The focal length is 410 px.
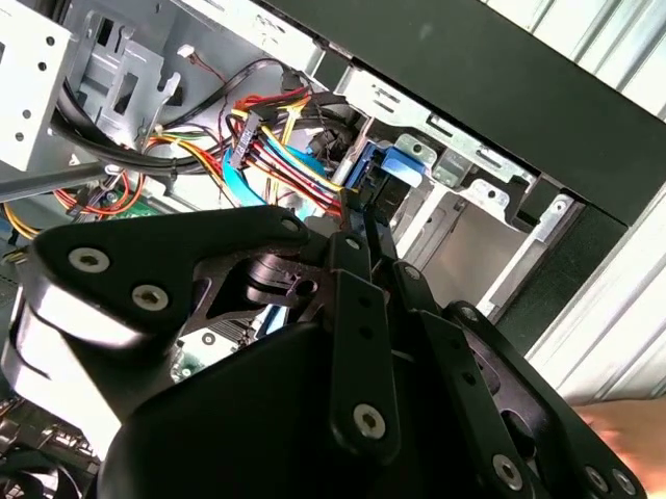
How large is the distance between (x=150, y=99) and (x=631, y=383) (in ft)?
1.489

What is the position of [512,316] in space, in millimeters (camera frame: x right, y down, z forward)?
(73, 28, 166)

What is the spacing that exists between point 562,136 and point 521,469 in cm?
12.1

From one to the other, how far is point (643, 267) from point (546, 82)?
27.9 centimetres

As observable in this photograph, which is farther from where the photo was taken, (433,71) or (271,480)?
(433,71)

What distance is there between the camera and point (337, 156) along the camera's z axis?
11.38 inches

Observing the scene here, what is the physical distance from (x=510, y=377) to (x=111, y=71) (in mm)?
329

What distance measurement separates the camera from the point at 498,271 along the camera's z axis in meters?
0.176

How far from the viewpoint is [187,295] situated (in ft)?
0.244

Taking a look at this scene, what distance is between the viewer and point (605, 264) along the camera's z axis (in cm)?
34.0

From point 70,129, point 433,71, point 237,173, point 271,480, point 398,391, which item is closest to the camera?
point 271,480

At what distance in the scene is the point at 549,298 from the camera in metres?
0.163

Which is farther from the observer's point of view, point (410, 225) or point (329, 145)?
point (329, 145)

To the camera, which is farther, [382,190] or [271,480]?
[382,190]

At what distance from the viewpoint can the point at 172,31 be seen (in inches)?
11.56

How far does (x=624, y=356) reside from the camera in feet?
1.180

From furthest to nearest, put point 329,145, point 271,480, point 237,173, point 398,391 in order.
point 329,145
point 237,173
point 398,391
point 271,480

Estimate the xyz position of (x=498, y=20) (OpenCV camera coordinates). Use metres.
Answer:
(0.056, -0.076, 0.136)

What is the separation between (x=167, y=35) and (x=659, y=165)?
0.301 meters

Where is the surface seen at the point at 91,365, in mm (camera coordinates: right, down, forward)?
(-39, 19, 66)

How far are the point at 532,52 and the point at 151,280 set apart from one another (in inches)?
5.52

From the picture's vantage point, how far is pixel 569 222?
0.156 meters

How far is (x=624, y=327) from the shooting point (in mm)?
352
